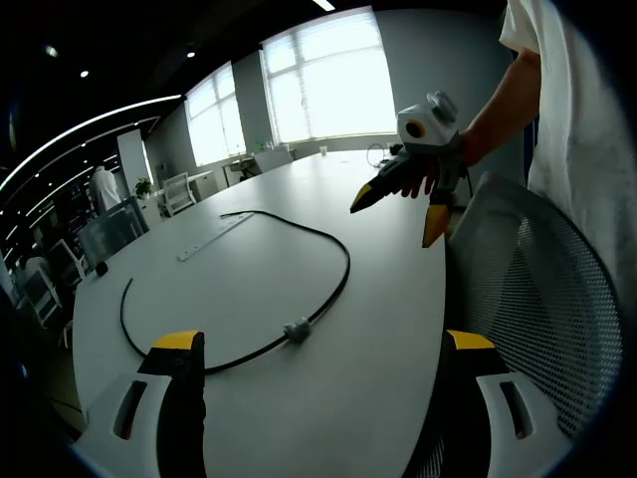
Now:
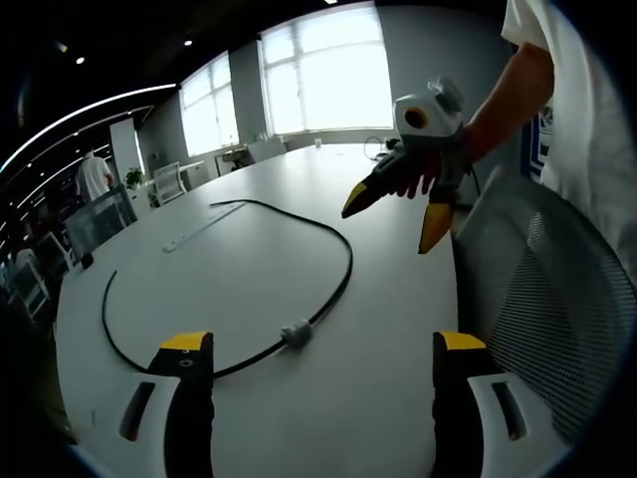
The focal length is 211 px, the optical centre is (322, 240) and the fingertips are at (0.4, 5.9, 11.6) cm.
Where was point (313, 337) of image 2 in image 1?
[312, 333]
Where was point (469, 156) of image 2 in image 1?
[464, 162]
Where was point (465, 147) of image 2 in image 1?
[459, 155]
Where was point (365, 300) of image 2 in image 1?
[364, 299]
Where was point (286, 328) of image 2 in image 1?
[288, 325]
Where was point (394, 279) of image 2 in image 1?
[389, 281]
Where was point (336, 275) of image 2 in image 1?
[335, 278]
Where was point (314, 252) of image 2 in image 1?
[316, 258]
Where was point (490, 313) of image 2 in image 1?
[480, 311]
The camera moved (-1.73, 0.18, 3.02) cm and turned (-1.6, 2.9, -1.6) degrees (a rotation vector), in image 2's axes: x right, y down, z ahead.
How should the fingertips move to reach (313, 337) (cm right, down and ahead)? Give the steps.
Same point in image 1: (312, 333)
Lens distortion: small
Without the rotation = (312, 333) rotated by (1.6, -2.9, 1.6) degrees = (299, 326)
Disparity in x = 299 - 313 = -14 px
Pixels from centre = 299 - 322 = -23 px
Depth = (focal length · move right - pixels from centre · move ahead) / disparity = (211 · (-1.73) - (-23) · 3.02) / (-14) = (-365.03 - (-69.46)) / (-14) = -295.57 / (-14) = 21.1 cm
Right of the camera ≈ -1.0 cm
Down from the camera ≈ 10.5 cm
Offset = (right, down, depth) - fingertips = (-1.0, 10.5, 21.1) - (0.4, 5.9, 11.6) = (-1.4, 4.6, 9.5) cm
Between the fingers? no
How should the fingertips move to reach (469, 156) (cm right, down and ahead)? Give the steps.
Same point in image 1: (464, 162)
Lens distortion: too large to triangulate
Depth by eye ≈ 19.7 cm
Right of the camera ≈ 17.9 cm
Down from the camera ≈ -10.2 cm
Offset = (right, down, depth) - fingertips = (17.9, -10.2, 19.7) - (0.4, 5.9, 11.6) = (17.5, -16.1, 8.1) cm
Between the fingers? no
